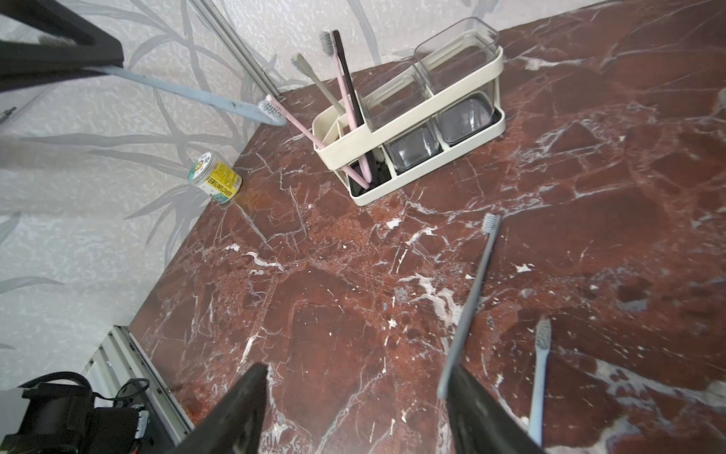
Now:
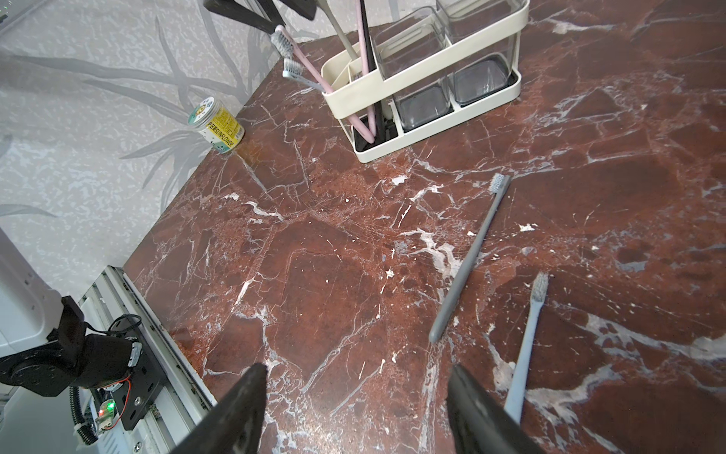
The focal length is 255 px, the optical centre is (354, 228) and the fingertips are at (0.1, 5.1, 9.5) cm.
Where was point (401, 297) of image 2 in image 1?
[405, 348]
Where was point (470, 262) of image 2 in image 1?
[471, 308]
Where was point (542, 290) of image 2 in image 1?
[546, 337]
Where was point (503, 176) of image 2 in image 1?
[493, 216]
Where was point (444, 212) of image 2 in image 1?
[441, 255]
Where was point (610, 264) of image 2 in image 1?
[611, 304]
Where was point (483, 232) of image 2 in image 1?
[481, 275]
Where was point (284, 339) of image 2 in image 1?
[291, 400]
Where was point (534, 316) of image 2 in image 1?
[541, 365]
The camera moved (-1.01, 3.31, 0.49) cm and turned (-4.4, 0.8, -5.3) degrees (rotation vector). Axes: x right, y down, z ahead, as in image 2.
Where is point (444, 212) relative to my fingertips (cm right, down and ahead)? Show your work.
Same point in image 1: (441, 255)
Lens distortion: small, but non-square pixels can throw off triangulation
Depth: about 29.7 cm
Right of the camera: about 10.6 cm
Down from the camera: about -1.7 cm
From the fingertips = (right, down, depth) - fingertips = (10.6, -1.7, 29.7) - (0.1, 5.1, 9.5) = (10.5, -6.8, 20.2) cm
Between the fingers? no
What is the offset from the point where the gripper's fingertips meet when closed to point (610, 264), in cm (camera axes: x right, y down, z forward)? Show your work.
Same point in image 1: (611, 304)
Lens distortion: small
With the camera's turn undone = (611, 304) rotated by (4.4, -0.8, 5.3) degrees = (591, 304)
Disparity in y = 304 - 264 = 40 px
Pixels from centre = 304 - 228 = 76 px
Depth = (focal length * move down - pixels from centre * move ahead) / disparity = (255 * 3.31 - 76 * 0.49) / 40 = (844.05 - 37.24) / 40 = 806.81 / 40 = 20.2 cm
Right of the camera: about 20.3 cm
Down from the camera: about 2.6 cm
From the fingertips = (right, down, depth) - fingertips = (20.3, 2.6, 20.2) - (0.1, 5.1, 9.5) = (20.2, -2.5, 10.7) cm
Between the fingers? no
